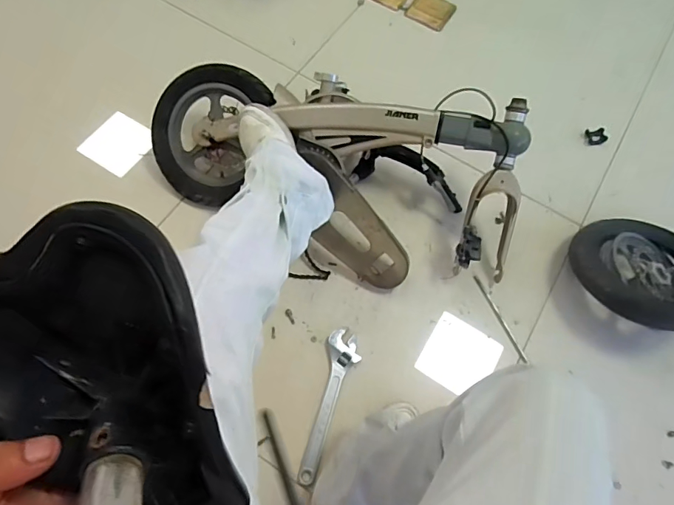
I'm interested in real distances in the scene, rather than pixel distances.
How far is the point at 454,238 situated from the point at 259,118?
0.502m

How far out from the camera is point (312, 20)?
4.250ft

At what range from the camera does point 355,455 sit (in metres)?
0.728

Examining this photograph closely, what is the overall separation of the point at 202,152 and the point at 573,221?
872mm

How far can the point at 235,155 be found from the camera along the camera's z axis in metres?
1.060

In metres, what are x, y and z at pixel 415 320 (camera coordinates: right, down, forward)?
(0.164, 0.141, 0.962)

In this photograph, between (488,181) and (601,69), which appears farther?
(601,69)

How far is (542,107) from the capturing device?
1.250 meters

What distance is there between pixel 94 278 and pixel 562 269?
100.4 centimetres

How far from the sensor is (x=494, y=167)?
91.6 centimetres

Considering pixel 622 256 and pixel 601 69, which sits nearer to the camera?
pixel 622 256

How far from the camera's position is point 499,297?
1004 millimetres

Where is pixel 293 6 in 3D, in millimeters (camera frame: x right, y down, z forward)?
(-126, -707, 1325)

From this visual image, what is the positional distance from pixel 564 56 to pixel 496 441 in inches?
48.57

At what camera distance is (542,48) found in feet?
4.286

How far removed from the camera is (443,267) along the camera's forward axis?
100.9 centimetres

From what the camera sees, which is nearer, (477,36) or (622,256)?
(622,256)

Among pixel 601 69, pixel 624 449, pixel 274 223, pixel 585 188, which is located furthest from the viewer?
pixel 601 69

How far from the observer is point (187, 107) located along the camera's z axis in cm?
100.8

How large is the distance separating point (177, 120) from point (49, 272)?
34.87 inches

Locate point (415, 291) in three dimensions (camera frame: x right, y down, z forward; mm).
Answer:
(168, 84, 986)

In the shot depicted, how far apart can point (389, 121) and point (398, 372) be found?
503 mm

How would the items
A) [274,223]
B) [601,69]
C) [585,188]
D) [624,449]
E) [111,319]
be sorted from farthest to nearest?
[601,69], [585,188], [624,449], [274,223], [111,319]
